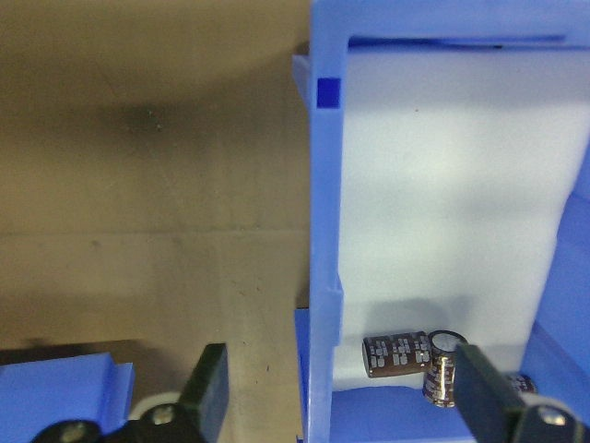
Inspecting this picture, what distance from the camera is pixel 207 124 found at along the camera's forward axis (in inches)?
11.00

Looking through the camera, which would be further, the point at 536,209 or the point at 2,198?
the point at 536,209

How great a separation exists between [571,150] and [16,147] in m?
0.38

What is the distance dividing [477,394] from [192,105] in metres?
0.23

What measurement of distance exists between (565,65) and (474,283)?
0.17 metres

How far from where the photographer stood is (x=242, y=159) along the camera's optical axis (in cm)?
29.0

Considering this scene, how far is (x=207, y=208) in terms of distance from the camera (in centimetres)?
30.3

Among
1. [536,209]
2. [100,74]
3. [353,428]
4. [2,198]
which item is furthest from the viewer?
[353,428]

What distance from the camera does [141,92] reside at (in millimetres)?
269

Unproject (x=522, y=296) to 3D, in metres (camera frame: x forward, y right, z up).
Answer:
(0.344, 0.180, -0.060)

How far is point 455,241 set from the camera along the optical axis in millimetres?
322

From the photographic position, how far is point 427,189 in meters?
0.30

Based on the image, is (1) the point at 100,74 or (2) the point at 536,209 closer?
(1) the point at 100,74

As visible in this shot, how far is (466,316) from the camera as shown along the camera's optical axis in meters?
0.35

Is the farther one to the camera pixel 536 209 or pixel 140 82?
pixel 536 209

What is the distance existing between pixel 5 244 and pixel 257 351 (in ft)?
0.67

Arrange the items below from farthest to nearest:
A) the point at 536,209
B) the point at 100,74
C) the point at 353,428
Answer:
the point at 353,428 > the point at 536,209 > the point at 100,74

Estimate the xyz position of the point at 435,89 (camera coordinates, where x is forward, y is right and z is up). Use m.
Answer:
(0.275, 0.088, 0.086)

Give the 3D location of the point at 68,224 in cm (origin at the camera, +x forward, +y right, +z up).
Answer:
(30.1, -16.3, -0.2)

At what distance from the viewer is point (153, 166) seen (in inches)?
11.36

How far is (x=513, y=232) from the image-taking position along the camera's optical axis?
32.1 cm

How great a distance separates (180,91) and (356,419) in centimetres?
28.8

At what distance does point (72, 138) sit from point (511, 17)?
258 millimetres
